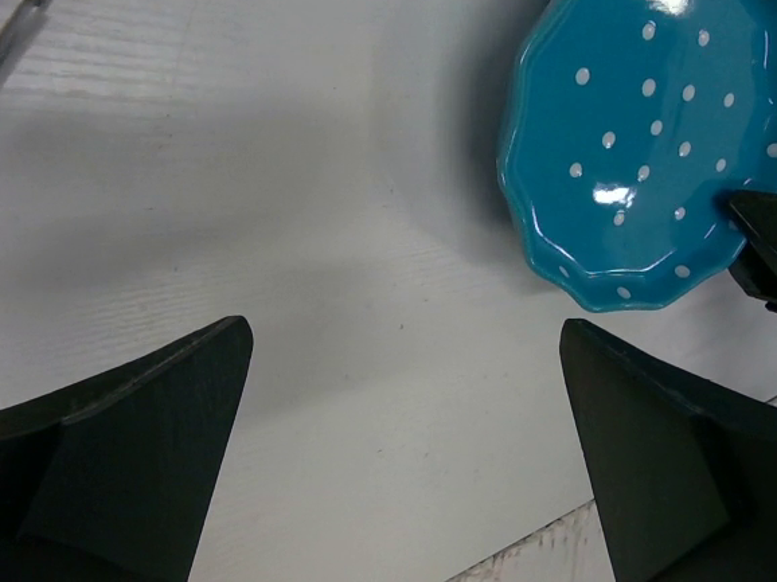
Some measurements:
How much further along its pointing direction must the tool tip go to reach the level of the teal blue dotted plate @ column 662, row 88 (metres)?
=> Roughly 0.166 metres ahead of the tips.
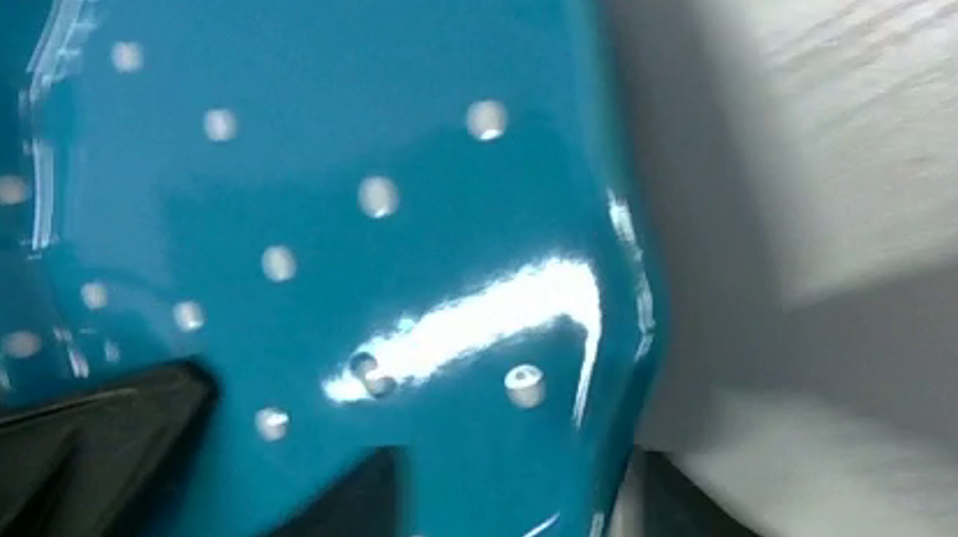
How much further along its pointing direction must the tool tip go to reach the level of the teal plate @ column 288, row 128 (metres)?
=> Roughly 0.071 metres ahead of the tips.
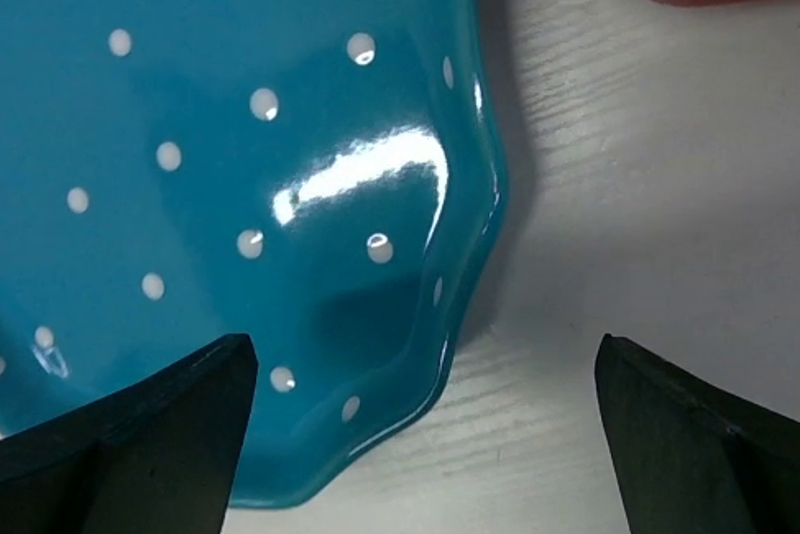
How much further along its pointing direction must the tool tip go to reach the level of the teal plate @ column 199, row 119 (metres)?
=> Roughly 0.056 metres ahead of the tips.
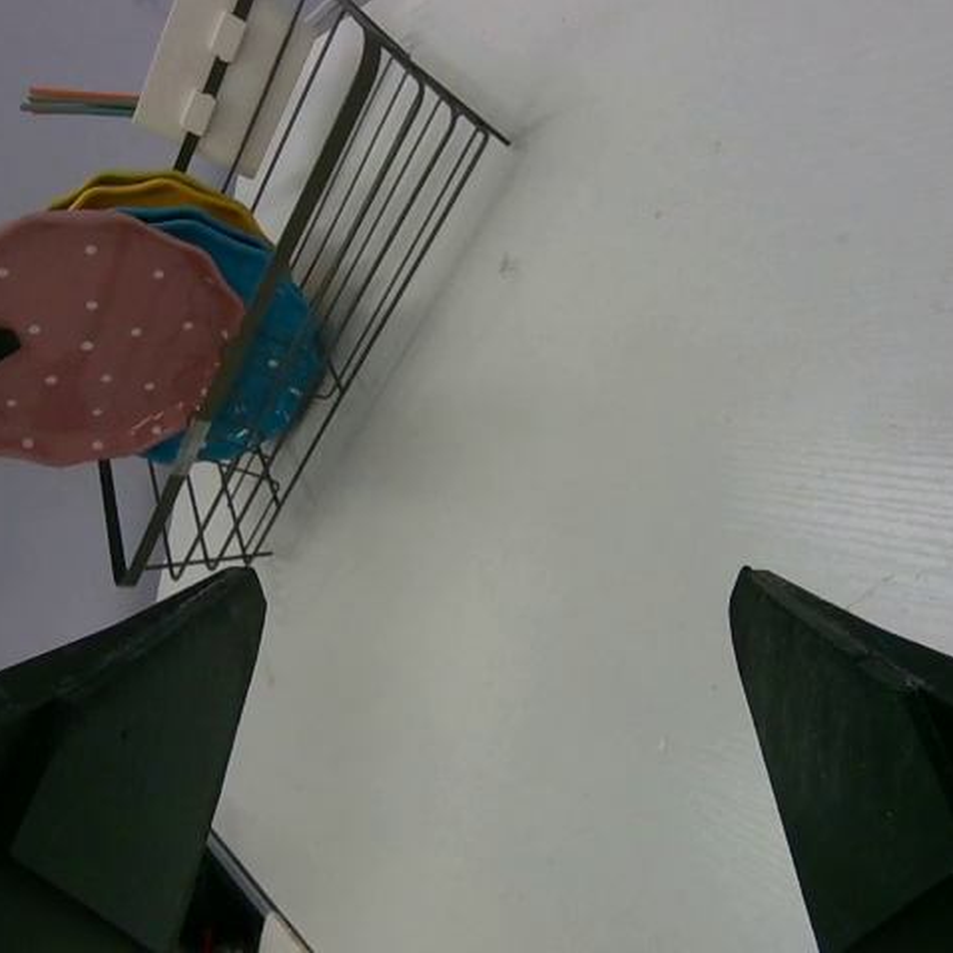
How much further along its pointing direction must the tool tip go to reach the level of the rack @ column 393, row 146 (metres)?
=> Roughly 0.412 metres ahead of the tips.
